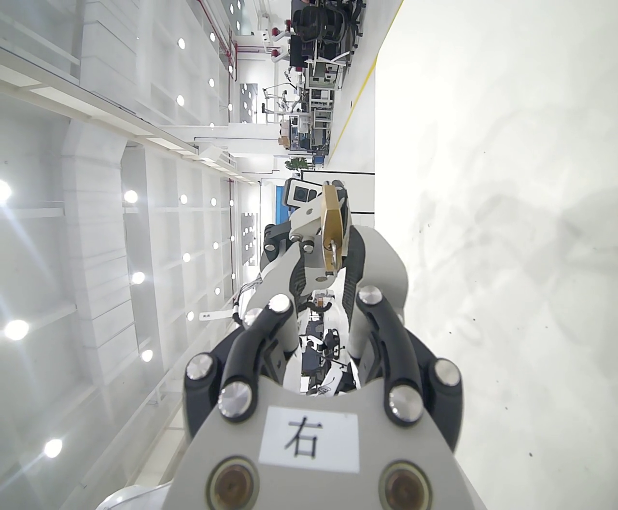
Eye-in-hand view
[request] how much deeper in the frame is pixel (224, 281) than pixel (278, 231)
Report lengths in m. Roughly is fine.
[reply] 5.84 m.
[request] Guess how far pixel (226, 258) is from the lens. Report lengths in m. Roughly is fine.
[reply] 6.16 m.
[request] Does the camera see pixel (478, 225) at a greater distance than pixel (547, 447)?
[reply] Yes.
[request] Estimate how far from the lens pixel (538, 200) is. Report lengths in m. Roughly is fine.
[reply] 0.15 m.
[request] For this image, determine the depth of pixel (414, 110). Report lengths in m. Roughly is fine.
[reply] 0.32 m.
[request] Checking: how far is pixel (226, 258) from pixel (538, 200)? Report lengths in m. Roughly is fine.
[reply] 6.52 m.
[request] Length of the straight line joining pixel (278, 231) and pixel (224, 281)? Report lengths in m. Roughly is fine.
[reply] 6.39 m.
